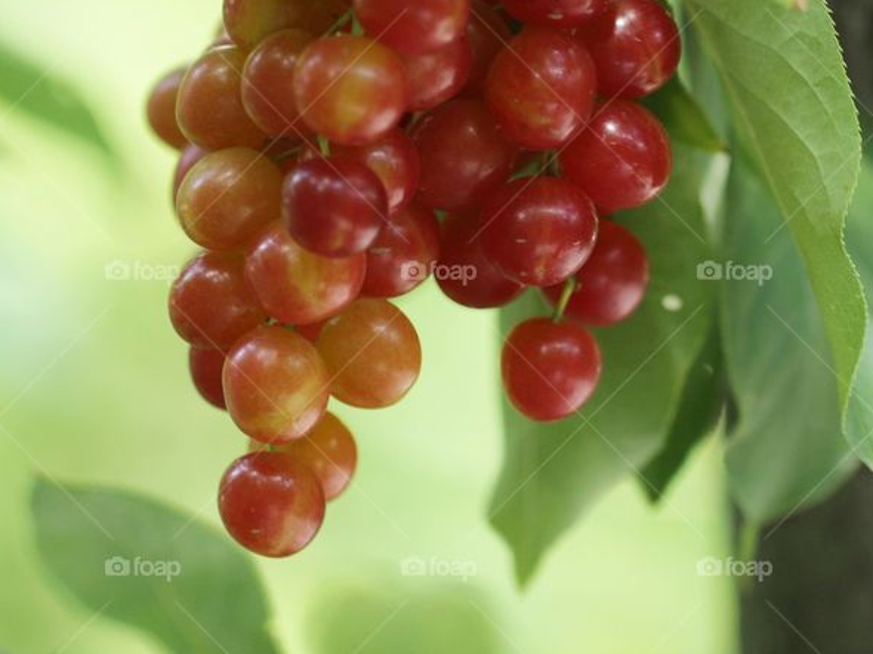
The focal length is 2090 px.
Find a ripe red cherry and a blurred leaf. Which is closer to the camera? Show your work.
Ripe red cherry: pixel (619, 157), depth: about 17.5 cm
Blurred leaf: pixel (623, 389), depth: about 21.0 cm
Depths: 17.5 < 21.0
Closer to the camera: ripe red cherry
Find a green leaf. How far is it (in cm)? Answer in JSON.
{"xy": [764, 89], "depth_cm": 17.2}
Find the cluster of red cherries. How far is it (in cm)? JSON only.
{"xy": [397, 119], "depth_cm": 16.2}
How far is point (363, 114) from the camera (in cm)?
15.8
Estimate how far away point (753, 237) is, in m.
0.20
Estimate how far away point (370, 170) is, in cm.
16.2
